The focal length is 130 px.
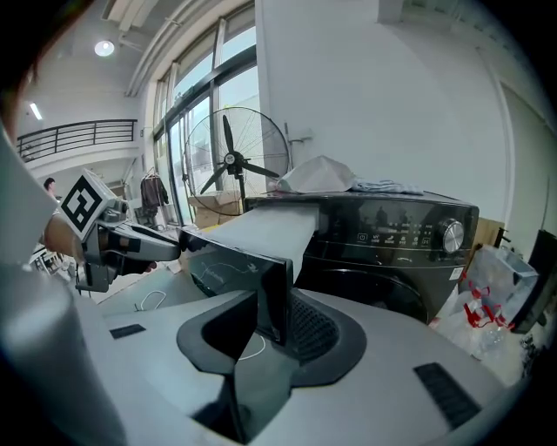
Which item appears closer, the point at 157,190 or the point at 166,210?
the point at 157,190

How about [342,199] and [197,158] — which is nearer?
[342,199]

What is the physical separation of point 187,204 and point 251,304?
2.765 metres

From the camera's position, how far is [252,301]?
0.094m

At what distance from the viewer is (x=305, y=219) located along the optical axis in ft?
0.780

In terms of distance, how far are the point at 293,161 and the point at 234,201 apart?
732 mm

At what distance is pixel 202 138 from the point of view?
63.22 inches

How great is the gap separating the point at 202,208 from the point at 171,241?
1.323 metres

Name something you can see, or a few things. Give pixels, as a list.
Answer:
- panel (236,271)

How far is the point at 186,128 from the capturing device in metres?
1.702

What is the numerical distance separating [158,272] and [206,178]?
1462mm

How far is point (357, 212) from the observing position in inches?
8.54

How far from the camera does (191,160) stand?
71.84 inches

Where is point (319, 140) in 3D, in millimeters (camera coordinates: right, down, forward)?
(311, -594, 807)

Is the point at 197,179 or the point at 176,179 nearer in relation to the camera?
the point at 197,179

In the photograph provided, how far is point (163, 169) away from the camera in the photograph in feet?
7.840

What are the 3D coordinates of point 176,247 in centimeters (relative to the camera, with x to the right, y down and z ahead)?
(-15.6, 3.5, 17.7)

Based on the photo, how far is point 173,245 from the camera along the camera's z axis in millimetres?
175
